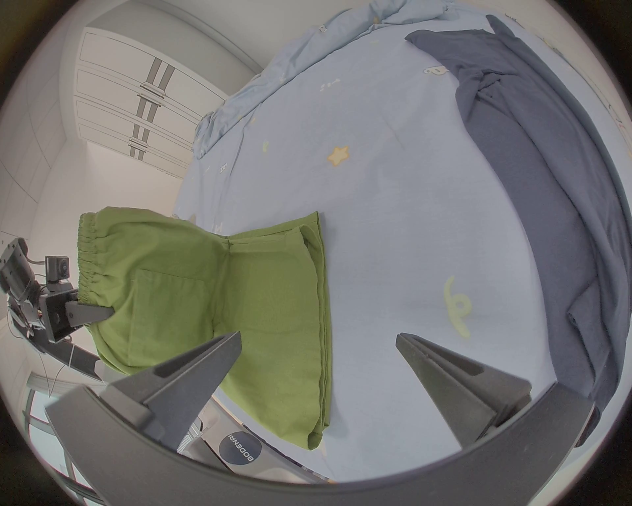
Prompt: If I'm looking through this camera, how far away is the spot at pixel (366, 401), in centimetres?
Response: I'd estimate 13.0 cm.

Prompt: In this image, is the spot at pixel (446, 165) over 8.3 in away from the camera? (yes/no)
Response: No.

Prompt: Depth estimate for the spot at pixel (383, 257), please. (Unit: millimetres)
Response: Its depth is about 157 mm.

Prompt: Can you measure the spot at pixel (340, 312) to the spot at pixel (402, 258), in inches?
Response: I get 3.2 in.

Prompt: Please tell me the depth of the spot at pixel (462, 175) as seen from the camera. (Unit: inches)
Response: The camera is 4.9 in from the spot at pixel (462, 175).

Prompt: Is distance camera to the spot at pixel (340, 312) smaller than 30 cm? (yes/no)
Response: Yes.

